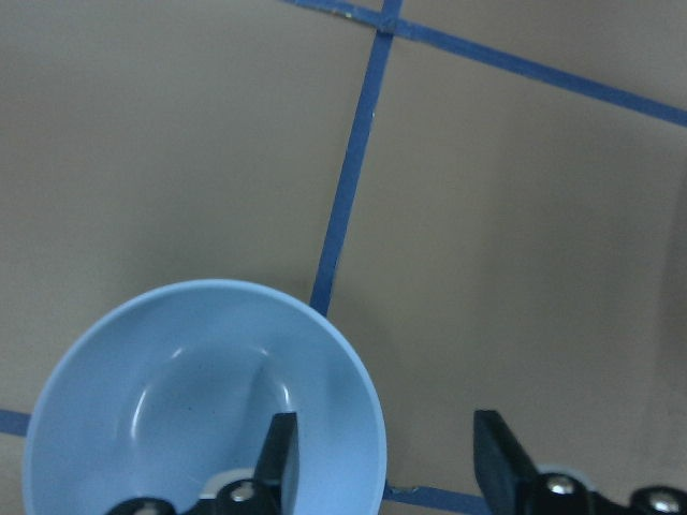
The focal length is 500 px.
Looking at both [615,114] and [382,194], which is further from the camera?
[615,114]

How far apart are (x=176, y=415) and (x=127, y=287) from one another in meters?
0.07

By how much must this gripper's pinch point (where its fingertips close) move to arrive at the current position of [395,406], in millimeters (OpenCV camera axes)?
(15, 26, 121)

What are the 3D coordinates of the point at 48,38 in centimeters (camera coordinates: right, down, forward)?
(-16.5, -12.0, 27.2)

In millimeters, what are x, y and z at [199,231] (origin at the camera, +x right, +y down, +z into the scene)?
(-82, -14, 274)

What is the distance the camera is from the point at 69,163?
267 mm

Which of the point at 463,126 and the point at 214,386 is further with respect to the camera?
the point at 463,126

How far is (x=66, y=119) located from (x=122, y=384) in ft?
0.48

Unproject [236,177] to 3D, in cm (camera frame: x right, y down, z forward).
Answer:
(-6.3, -4.4, 27.9)

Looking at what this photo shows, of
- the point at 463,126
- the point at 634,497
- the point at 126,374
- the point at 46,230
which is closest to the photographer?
the point at 634,497

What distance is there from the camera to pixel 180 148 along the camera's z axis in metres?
0.28

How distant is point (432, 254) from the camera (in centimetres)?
29.0

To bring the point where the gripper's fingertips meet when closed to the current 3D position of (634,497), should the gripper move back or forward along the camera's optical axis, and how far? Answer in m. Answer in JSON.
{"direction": "back", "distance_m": 0.057}

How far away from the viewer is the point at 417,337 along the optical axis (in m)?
0.29

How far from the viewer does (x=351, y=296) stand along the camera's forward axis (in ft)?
0.93

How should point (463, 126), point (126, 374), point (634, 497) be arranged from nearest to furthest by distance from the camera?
1. point (634, 497)
2. point (126, 374)
3. point (463, 126)

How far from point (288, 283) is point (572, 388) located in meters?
0.18

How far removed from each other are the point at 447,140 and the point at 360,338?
129 millimetres

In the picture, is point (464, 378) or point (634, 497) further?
point (464, 378)

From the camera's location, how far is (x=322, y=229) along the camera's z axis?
283mm

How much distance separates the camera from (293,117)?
28.6 centimetres

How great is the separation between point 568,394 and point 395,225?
14.4 cm

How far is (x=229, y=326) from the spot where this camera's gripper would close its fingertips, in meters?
0.12

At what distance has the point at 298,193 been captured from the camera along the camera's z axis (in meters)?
0.28

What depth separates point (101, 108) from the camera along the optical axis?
27.2cm

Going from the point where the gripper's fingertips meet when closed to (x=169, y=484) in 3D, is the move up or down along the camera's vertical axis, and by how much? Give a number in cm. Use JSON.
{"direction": "down", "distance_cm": 5.6}

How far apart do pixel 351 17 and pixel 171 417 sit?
0.25m
